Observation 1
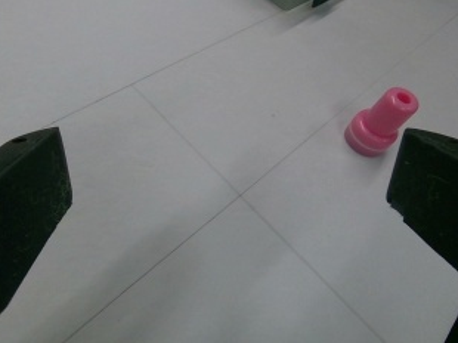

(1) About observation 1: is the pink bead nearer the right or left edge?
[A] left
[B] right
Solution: B
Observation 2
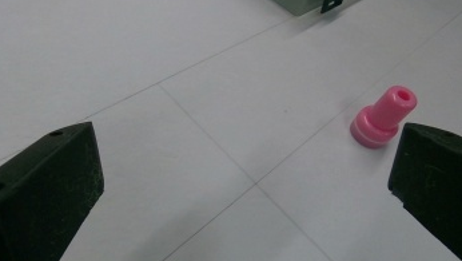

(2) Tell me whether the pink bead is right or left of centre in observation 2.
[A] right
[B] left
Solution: A
